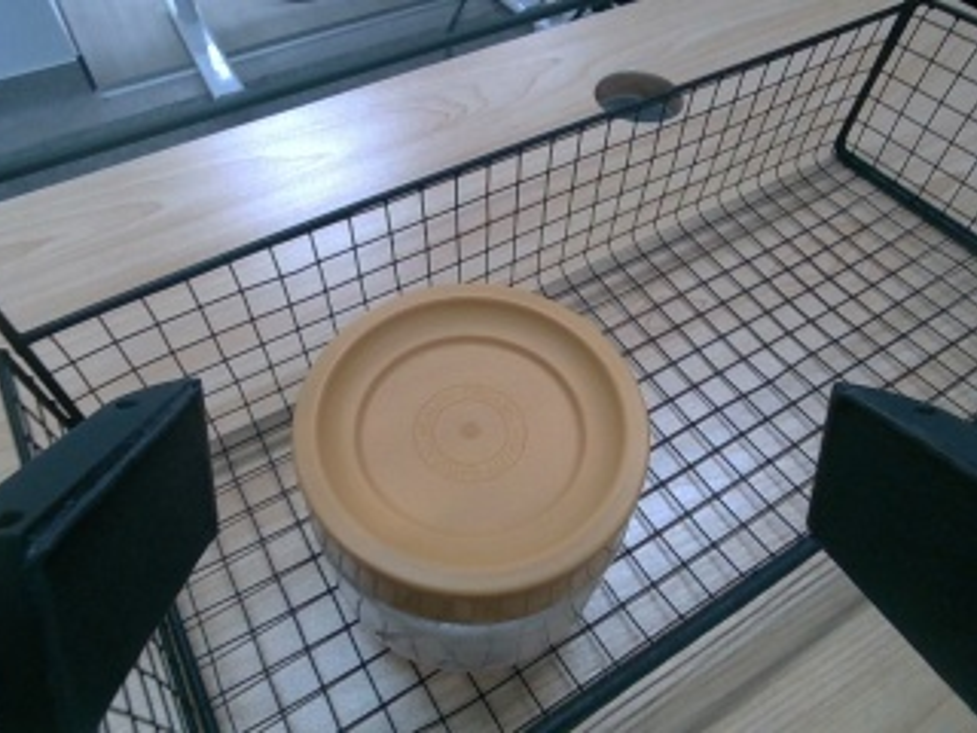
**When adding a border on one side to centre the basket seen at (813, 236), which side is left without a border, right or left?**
Left.

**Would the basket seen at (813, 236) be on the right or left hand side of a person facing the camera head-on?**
Left.

